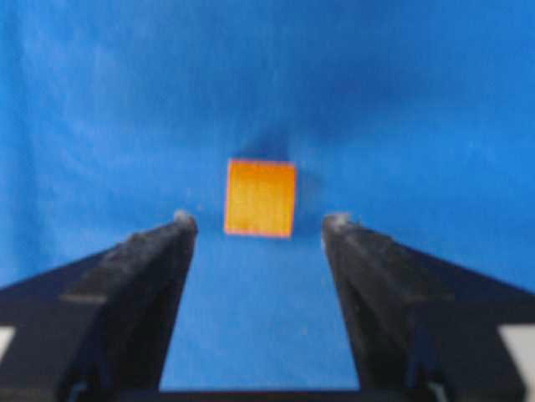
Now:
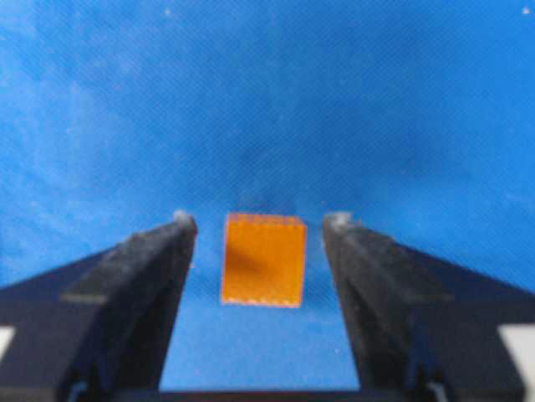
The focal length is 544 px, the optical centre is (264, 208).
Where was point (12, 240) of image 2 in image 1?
[47, 183]
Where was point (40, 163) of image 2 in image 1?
[71, 117]
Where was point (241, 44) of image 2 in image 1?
[242, 15]
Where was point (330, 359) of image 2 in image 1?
[317, 287]
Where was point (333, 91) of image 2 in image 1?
[321, 56]
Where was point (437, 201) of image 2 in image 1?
[409, 152]
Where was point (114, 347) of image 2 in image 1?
on the gripper
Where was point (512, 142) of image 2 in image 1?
[473, 102]
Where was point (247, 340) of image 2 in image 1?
[246, 270]
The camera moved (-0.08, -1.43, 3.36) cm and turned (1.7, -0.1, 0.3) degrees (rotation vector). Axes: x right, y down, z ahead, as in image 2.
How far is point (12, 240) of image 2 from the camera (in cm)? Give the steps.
Same point in image 1: (47, 183)
Lens distortion: small
Corrected for the turn = (47, 183) rotated by (-1.7, 0.1, -0.3) degrees = (48, 200)
Parallax in y = 200 − 240 = -40 px
Pixels from centre = 200 − 208 = -8 px
Depth = (focal length × move down − pixels from centre × move ahead) ÷ parallax = (544 × (-1.43) − (-8) × 3.36) ÷ (-40) = (-777.92 − (-26.88)) ÷ (-40) = -751.04 ÷ (-40) = 18.8 cm
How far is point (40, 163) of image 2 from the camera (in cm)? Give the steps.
Same point in image 1: (71, 117)
Lens distortion: small
Corrected for the turn = (71, 117) rotated by (-1.7, 0.1, -0.3) degrees = (72, 135)
Parallax in x = 72 − 40 = 32 px
Pixels from centre = 72 − 264 = -192 px
Depth = (focal length × move right − pixels from centre × move ahead) ÷ parallax = (544 × (-0.08) − (-192) × 3.36) ÷ 32 = (-43.52 − (-645.12)) ÷ 32 = 601.6 ÷ 32 = 18.8 cm
